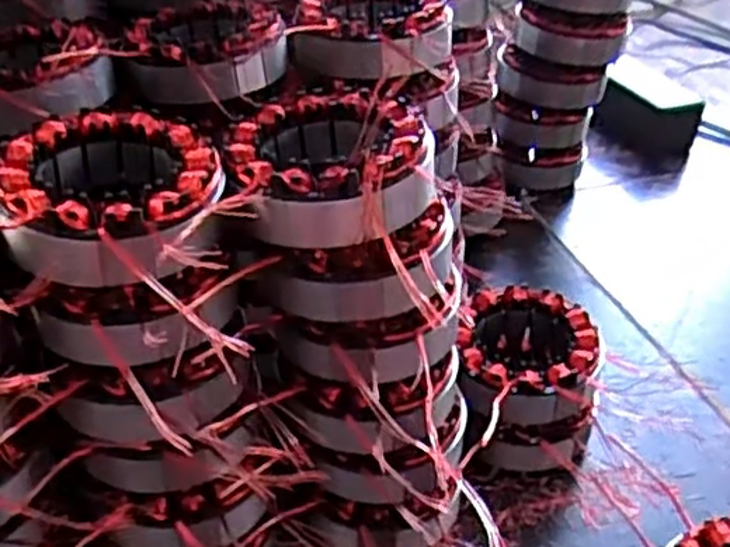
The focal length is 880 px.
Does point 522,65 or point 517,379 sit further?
point 522,65

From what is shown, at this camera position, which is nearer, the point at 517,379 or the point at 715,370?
the point at 517,379

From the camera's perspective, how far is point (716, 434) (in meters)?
0.535

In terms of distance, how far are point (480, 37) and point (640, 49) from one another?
0.486 m

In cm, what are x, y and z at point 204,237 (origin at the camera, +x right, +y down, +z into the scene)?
(-6.5, -1.4, 35.3)

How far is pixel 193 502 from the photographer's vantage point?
1.304 feet

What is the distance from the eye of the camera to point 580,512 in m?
0.493

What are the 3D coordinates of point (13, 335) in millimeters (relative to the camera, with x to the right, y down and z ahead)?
(-142, 25, 352)

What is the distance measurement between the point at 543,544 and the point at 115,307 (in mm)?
270

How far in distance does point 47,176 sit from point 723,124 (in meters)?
0.744

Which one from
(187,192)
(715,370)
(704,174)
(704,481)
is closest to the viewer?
(187,192)

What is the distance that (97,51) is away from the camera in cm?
43.0

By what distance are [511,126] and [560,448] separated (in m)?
0.317

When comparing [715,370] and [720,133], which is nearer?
[715,370]

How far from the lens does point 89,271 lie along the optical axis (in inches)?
12.43

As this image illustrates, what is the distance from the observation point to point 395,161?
0.343 meters

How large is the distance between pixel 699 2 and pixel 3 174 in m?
1.073

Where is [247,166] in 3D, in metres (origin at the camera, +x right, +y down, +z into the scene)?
(-0.046, -0.042, 0.346)

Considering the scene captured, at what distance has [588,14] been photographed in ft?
2.155

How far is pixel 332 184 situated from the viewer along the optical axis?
33.4 centimetres

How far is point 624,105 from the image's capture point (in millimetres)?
821

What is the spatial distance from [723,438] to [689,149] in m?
0.411

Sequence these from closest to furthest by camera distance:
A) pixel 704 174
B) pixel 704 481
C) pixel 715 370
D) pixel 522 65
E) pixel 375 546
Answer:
1. pixel 375 546
2. pixel 704 481
3. pixel 715 370
4. pixel 522 65
5. pixel 704 174
